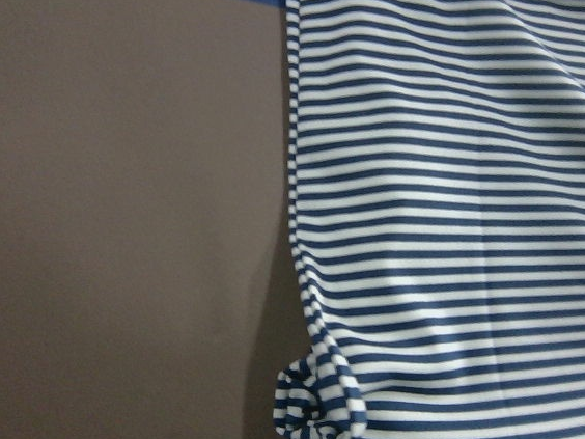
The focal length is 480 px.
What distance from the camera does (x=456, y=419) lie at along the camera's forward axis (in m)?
0.192

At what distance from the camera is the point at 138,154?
0.198 m

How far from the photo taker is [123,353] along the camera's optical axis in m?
0.178

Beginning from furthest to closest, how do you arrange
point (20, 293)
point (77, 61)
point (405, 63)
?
point (405, 63) → point (77, 61) → point (20, 293)

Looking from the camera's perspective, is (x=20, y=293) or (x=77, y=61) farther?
(x=77, y=61)

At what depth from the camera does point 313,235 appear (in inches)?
8.02

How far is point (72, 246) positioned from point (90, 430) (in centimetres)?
6.6

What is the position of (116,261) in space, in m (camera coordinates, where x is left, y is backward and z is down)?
(0.067, -0.186, 0.016)

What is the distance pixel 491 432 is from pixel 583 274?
0.088 meters

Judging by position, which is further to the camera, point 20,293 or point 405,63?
point 405,63

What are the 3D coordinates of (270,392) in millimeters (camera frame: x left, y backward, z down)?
(8, -183, 65)

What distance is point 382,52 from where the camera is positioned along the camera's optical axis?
232mm

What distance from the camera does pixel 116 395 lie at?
174 mm

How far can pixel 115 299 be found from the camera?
18.2 centimetres

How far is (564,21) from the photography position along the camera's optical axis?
0.272 m

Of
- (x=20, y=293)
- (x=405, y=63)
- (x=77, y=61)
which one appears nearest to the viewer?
(x=20, y=293)

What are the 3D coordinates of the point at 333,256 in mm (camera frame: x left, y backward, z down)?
(-17, -203, 16)

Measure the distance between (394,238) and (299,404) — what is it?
7.8 cm

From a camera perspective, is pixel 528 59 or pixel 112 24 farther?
pixel 528 59

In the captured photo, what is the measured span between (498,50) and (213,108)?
0.150 metres

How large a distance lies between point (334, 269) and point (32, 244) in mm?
117

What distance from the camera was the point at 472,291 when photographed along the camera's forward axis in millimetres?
214

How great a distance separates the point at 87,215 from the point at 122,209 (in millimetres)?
13
